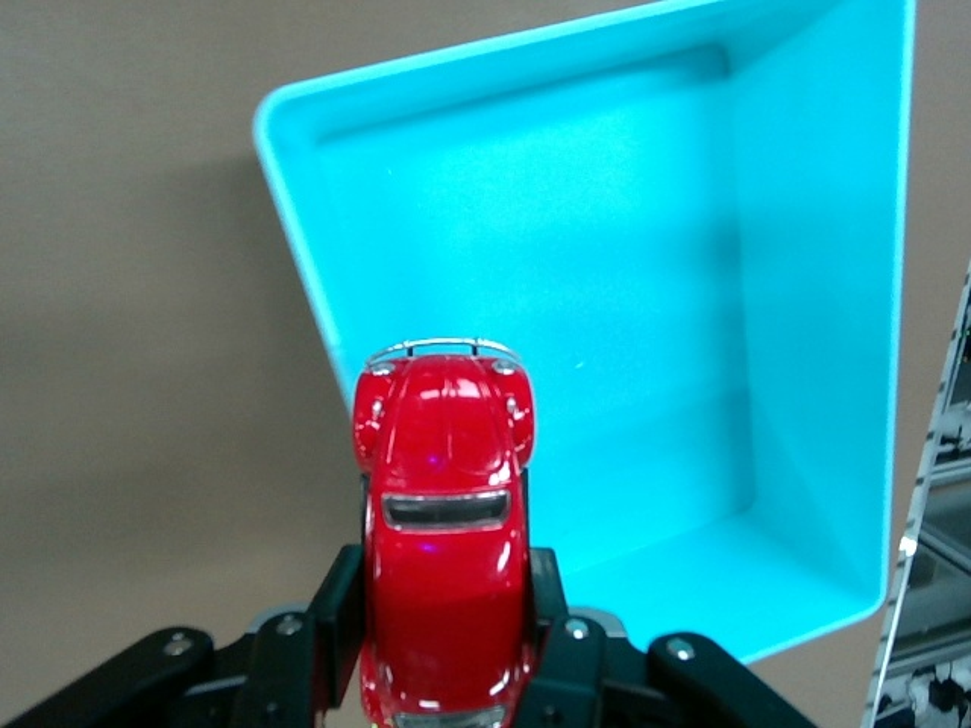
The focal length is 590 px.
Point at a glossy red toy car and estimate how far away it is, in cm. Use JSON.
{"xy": [443, 417], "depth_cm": 13.2}
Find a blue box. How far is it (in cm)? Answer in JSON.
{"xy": [648, 197], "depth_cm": 32.5}
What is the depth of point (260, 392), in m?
0.312
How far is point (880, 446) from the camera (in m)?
0.296
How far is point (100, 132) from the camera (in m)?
0.258
